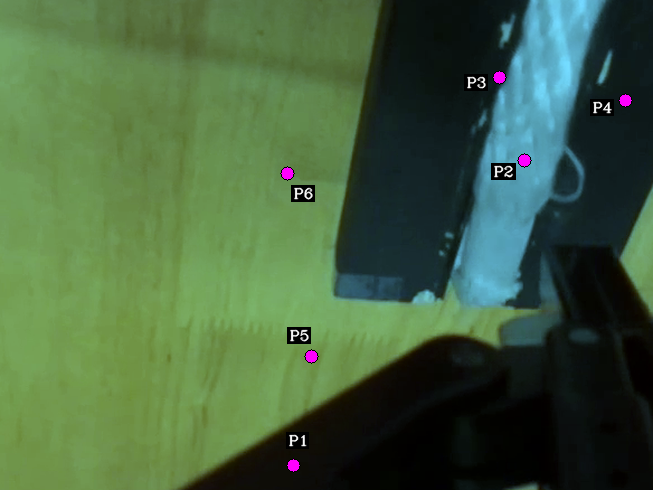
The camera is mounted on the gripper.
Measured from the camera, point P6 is 24.5 centimeters away.
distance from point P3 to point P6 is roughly 9.6 centimeters
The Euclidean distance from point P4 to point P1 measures 10.9 centimeters.
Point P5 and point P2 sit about 14.2 centimeters from each other.
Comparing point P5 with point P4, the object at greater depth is point P5.
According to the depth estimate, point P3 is 16.1 centimeters from the camera.
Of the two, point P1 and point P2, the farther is point P2.
